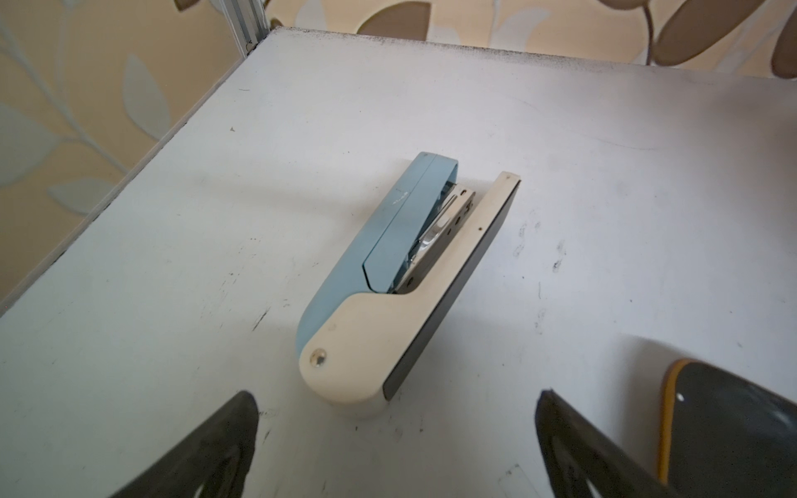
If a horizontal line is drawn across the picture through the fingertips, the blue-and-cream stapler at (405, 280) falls above it.
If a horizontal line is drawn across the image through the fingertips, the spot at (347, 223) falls above it.
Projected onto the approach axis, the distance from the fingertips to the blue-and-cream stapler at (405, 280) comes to 5.0 centimeters.
